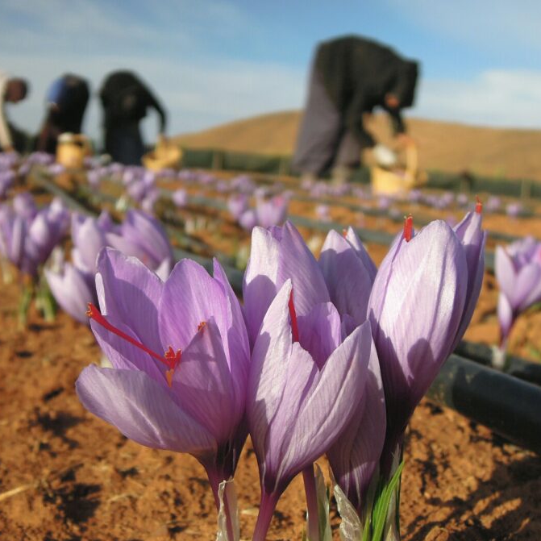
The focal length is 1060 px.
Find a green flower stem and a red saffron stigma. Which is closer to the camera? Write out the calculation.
Green flower stem: pixel (25, 303), depth ≈ 60.2 cm
Red saffron stigma: pixel (109, 326), depth ≈ 26.1 cm
Depths: 26.1 < 60.2
Answer: red saffron stigma
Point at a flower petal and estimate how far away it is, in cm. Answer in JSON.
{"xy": [416, 315], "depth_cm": 26.7}
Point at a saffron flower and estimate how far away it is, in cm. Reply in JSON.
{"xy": [172, 372], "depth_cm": 26.2}
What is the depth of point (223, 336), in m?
0.267
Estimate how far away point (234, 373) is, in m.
0.266
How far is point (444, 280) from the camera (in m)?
0.265
